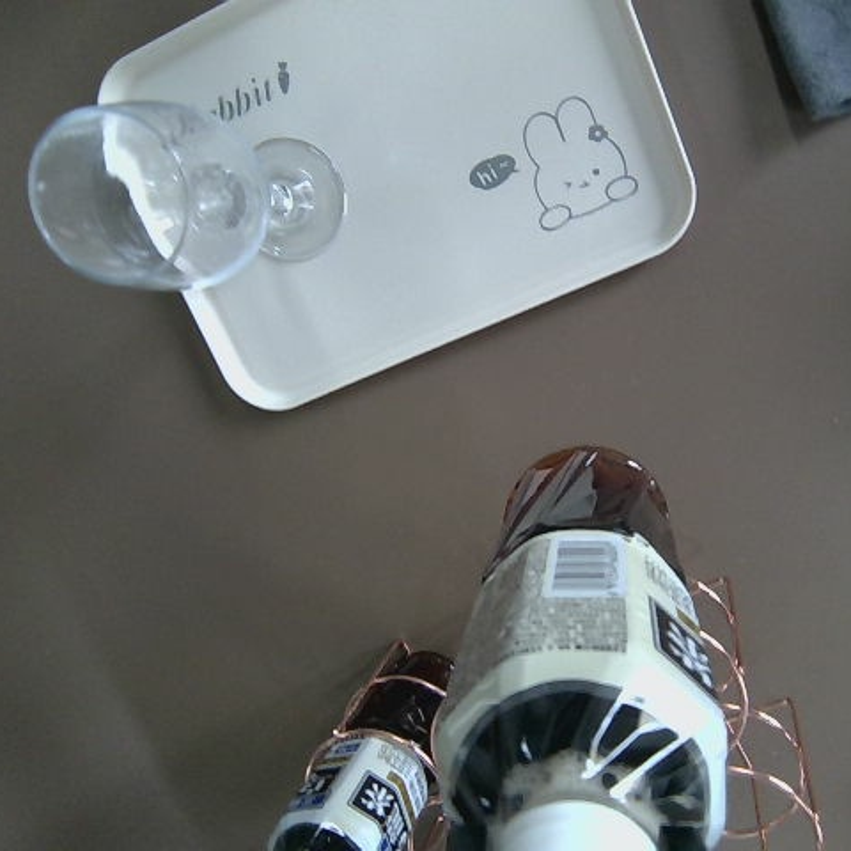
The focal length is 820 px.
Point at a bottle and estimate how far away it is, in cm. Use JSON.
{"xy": [608, 621], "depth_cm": 18.2}
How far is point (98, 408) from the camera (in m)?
0.54
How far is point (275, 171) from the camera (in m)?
0.48
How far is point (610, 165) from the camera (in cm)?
46.8
